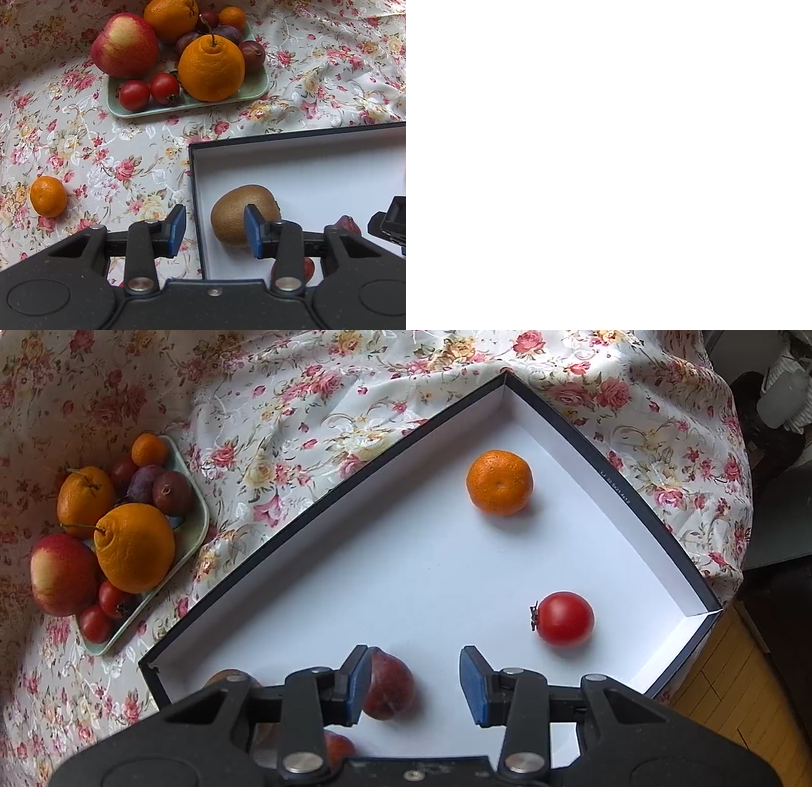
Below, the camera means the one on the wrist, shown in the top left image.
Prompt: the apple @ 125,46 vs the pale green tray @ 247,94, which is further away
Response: The pale green tray

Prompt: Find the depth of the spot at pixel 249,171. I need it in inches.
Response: Approximately 9.6 in

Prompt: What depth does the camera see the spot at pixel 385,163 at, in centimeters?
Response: Approximately 23.7 cm

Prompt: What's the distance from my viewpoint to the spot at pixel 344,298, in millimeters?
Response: Approximately 50 mm

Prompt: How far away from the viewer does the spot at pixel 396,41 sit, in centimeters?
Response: Approximately 28.7 cm

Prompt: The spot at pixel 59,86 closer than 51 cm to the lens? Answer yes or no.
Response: Yes

